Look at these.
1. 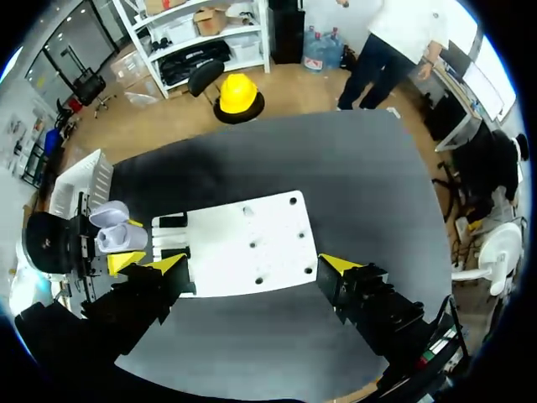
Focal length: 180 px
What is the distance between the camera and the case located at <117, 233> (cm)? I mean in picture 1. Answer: approx. 11 cm
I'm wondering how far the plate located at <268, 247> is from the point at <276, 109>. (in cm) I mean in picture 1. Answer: approx. 135 cm
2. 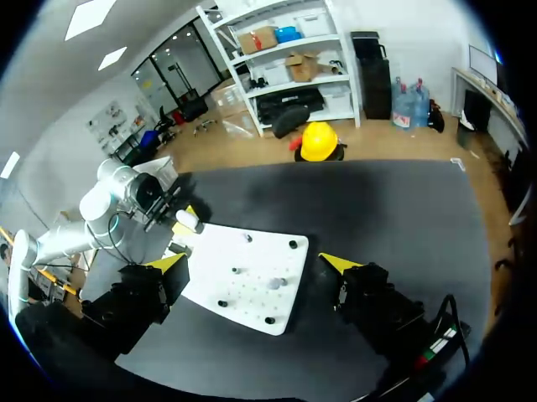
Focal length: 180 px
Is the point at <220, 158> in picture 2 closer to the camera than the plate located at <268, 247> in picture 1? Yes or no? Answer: no
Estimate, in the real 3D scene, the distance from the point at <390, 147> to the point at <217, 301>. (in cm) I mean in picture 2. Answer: approx. 170 cm
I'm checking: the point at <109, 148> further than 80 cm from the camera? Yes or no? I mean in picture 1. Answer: yes
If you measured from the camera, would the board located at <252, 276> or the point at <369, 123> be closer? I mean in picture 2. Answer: the board located at <252, 276>
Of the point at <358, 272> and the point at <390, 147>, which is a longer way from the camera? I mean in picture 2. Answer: the point at <390, 147>
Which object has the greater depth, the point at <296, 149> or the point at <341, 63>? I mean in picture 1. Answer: the point at <341, 63>
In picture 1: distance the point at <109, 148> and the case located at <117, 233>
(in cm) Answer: approx. 215 cm
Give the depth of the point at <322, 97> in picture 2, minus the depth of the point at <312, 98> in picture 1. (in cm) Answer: 26 cm
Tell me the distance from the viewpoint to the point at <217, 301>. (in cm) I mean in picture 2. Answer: approx. 25 cm
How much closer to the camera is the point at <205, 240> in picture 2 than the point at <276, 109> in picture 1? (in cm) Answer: 102 cm
